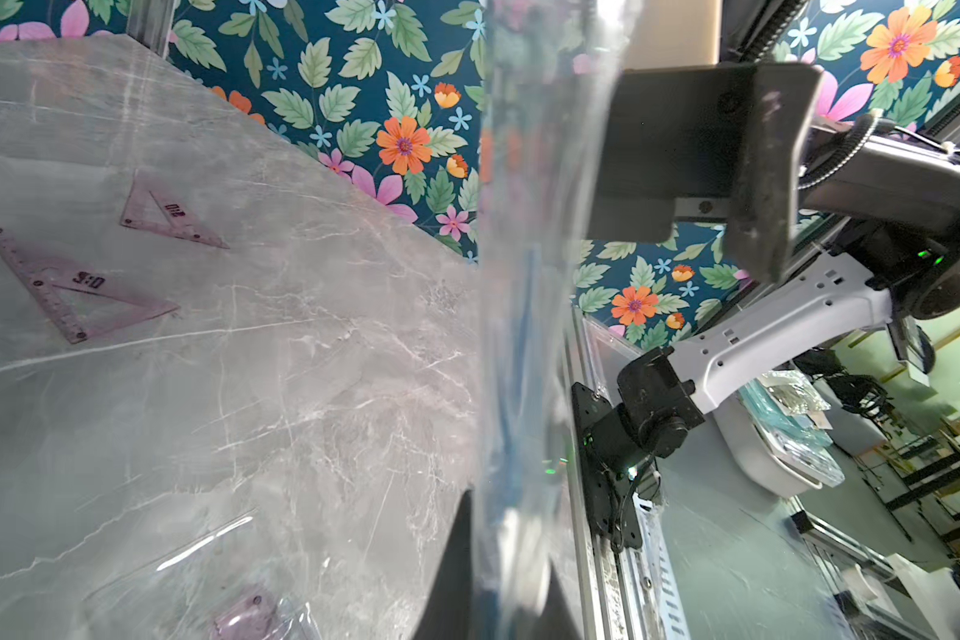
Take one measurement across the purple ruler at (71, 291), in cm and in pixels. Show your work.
Physical size ≈ 5.1 cm
Edge pixels: (56, 326), (83, 265)
Size in pixels = √((83 − 56)² + (326 − 265)²) = 67 px
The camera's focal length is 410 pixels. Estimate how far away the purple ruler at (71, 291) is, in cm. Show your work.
Depth = focal length × physical size / size in pixels = 410 × 5.1 / 67 = 31.2 cm
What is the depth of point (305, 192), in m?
0.552
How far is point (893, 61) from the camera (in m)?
0.586
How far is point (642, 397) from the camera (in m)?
0.460
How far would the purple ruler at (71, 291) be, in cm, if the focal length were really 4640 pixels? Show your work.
Depth = focal length × physical size / size in pixels = 4640 × 5.1 / 67 = 353.2 cm
